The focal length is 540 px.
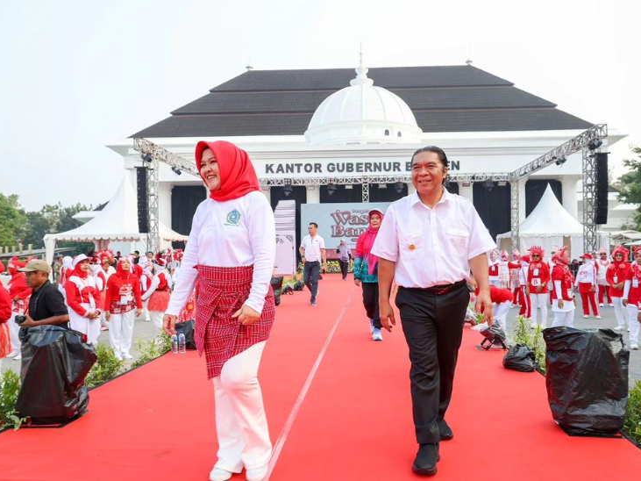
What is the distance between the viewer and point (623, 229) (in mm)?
48377

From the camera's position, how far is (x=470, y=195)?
3631 centimetres

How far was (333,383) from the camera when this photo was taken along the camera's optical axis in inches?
203

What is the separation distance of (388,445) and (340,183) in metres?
24.8

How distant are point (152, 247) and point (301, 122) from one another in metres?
22.1

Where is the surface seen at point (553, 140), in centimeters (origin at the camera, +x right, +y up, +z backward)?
(1569, 670, -3637)

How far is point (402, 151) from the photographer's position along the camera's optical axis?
34.3 meters

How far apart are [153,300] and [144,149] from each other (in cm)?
1218

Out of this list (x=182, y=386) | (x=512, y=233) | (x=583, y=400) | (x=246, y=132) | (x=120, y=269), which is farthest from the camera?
(x=246, y=132)

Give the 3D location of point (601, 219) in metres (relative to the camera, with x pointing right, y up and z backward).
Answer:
(9.61, 0.71, -18.53)

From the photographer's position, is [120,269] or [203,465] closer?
[203,465]

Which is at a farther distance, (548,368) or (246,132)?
(246,132)

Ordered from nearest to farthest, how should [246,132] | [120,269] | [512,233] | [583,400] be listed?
[583,400] < [120,269] < [512,233] < [246,132]

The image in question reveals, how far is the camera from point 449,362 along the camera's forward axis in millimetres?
3304

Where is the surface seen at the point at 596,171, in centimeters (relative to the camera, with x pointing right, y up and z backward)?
(956, 238, -1872)

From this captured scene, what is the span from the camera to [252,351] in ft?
9.51

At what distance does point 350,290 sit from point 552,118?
1176 inches

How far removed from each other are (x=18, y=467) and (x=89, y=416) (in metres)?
0.99

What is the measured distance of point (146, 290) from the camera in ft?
34.7

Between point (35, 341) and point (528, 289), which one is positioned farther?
point (528, 289)

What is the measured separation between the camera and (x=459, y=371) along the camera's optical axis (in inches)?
222

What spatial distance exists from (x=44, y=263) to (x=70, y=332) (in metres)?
1.39

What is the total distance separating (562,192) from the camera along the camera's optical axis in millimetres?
36974
